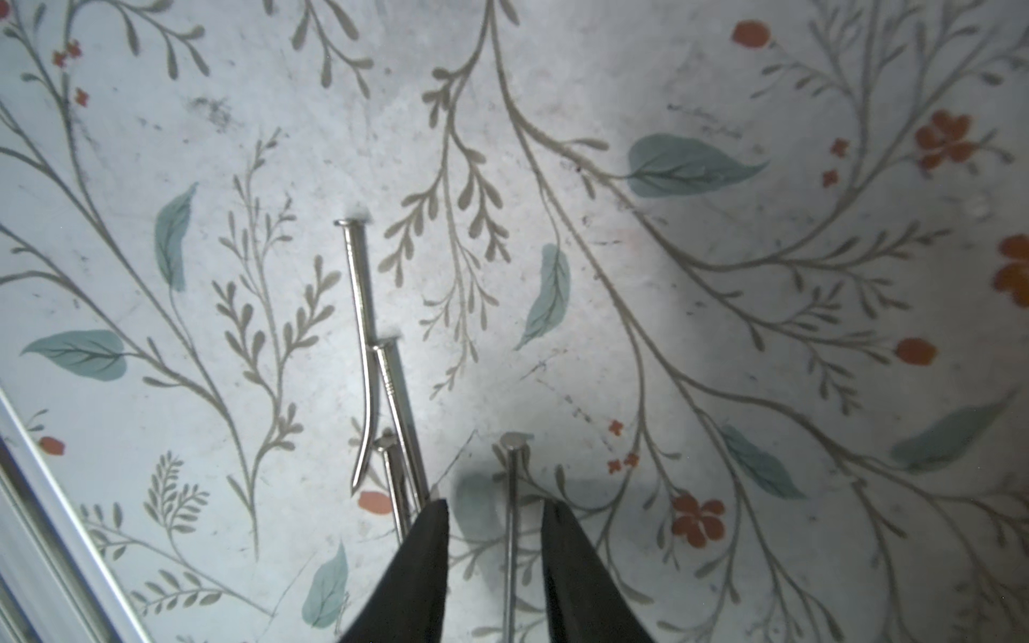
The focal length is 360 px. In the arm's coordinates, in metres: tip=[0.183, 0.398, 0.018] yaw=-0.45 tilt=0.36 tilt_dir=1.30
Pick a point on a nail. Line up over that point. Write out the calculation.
Nail: pixel (387, 358)
Where the gripper would land: (503, 501)
Offset right in the picture ≈ -0.031 m
Offset up in the picture ≈ 0.039 m
Picture right, in the arm's axes = (cos(yaw), sin(yaw)) = (cos(-0.45), sin(-0.45)) = (0.900, -0.435)
Picture up, in the arm's axes = (-sin(yaw), cos(yaw)) = (0.435, 0.900)
Move = offset right × picture right + offset up × picture up = -0.031 × (0.900, -0.435) + 0.039 × (0.435, 0.900) = (-0.011, 0.049) m
Target = tip + move = (0.183, 0.398) + (-0.011, 0.049) = (0.172, 0.447) m
Length of the move = √((-0.011)² + 0.049²) = 0.050 m
Lined up before moving (within 0.02 m)? 0.050 ≥ 0.02, so no
